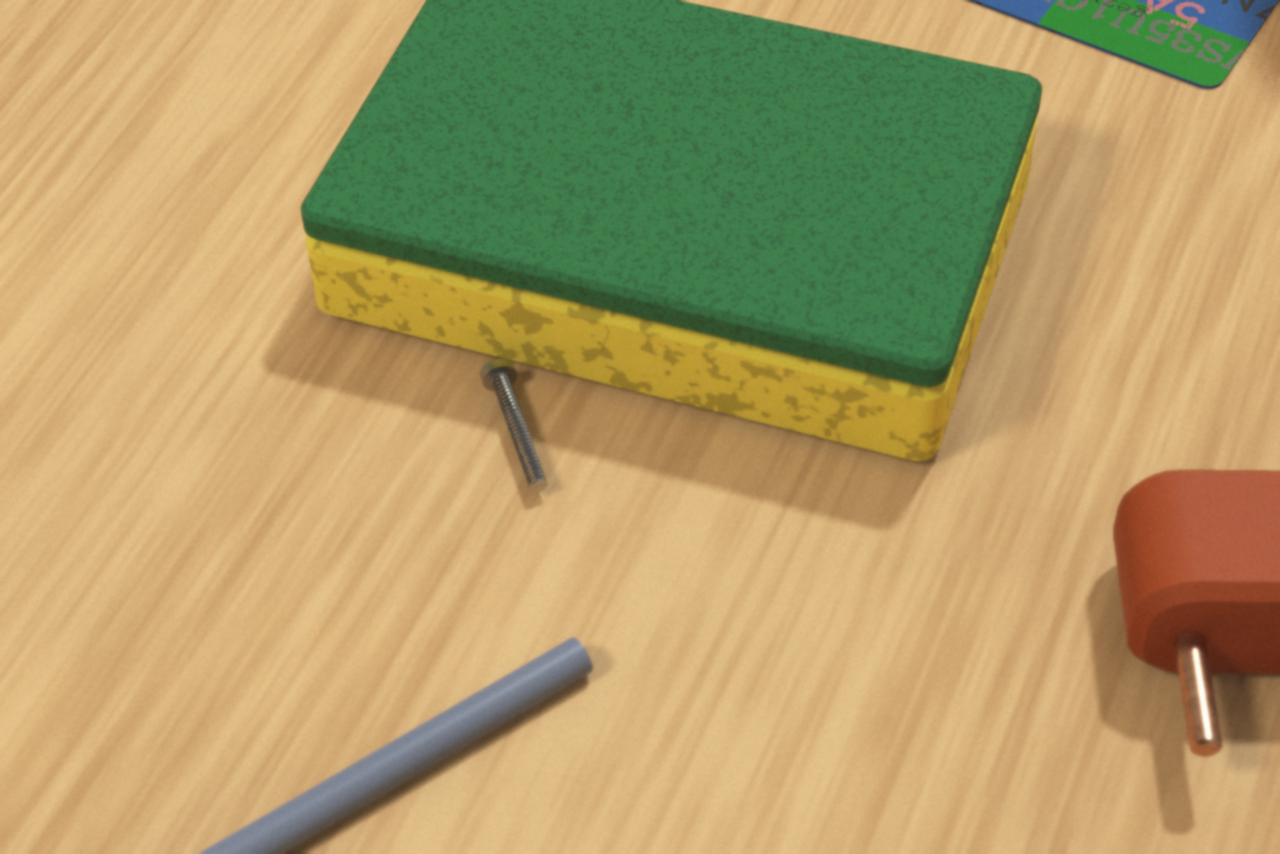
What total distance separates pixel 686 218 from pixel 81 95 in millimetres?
124

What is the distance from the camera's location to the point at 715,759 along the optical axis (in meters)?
0.329

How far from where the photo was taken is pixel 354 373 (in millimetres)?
376

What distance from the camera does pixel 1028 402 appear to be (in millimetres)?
371

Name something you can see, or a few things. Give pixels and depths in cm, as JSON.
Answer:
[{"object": "bolt", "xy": [501, 383], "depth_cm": 36.9}]

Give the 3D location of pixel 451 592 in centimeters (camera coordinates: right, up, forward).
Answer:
(-2.8, -2.5, 34.8)

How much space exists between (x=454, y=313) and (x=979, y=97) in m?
0.092

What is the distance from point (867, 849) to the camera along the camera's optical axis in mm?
320

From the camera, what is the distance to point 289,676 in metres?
0.339

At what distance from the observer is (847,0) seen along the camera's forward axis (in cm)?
43.4

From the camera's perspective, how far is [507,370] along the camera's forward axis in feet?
1.216

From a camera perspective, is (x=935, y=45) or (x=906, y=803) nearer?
(x=906, y=803)

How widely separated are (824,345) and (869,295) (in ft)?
0.038

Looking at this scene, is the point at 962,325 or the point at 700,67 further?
the point at 700,67

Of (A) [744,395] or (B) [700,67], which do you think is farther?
(B) [700,67]

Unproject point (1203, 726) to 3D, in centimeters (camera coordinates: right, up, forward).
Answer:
(7.6, -4.1, 31.6)

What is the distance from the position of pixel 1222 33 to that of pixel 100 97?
0.203 meters

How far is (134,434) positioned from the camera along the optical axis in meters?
0.369
